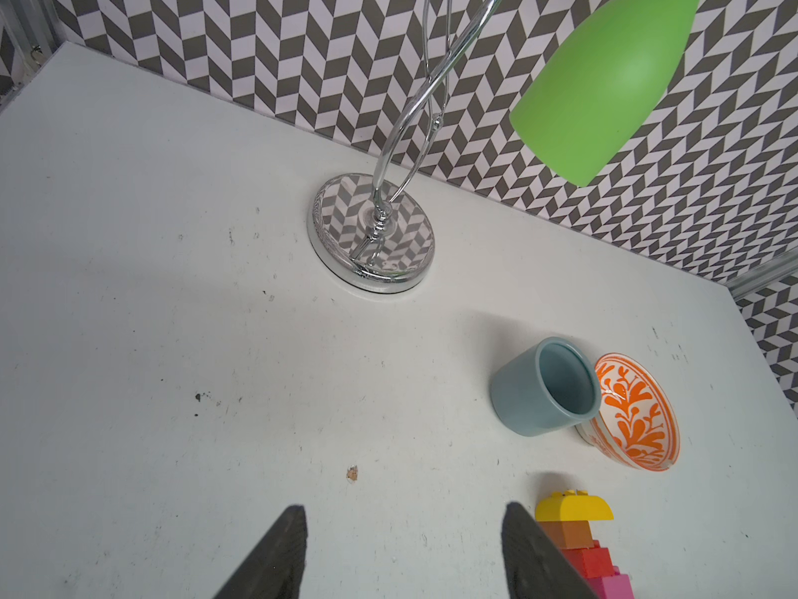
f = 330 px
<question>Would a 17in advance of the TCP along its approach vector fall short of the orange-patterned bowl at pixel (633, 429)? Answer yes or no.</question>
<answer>No</answer>
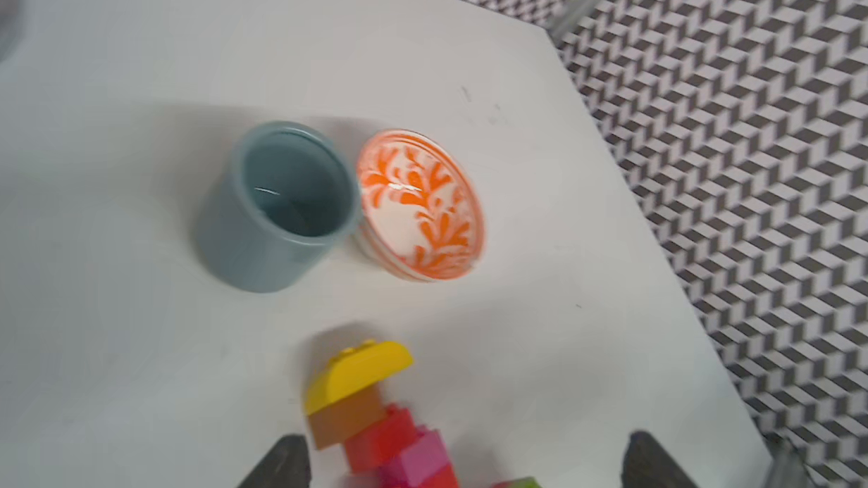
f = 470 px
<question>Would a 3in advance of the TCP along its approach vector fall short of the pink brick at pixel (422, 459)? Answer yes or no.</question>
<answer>Yes</answer>
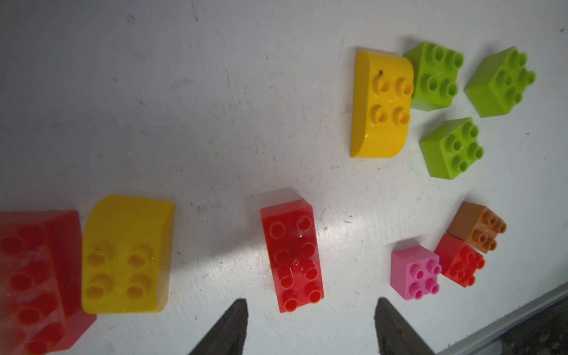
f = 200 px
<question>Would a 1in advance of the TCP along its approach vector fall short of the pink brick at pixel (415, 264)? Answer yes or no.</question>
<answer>Yes</answer>
